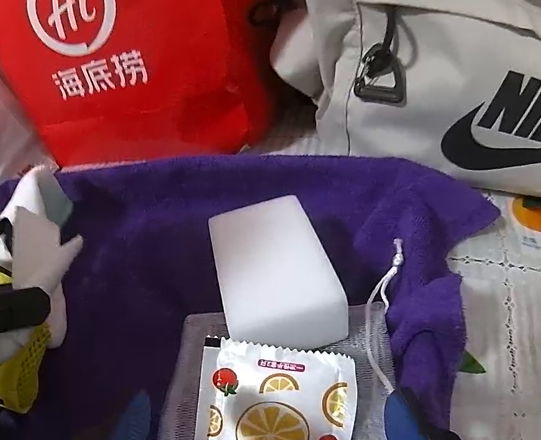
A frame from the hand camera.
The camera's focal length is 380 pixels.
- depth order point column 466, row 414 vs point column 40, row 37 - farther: Point column 40, row 37
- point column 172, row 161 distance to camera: 0.25 m
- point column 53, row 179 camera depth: 0.25 m
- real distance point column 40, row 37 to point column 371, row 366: 0.33 m
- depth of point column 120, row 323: 0.21 m
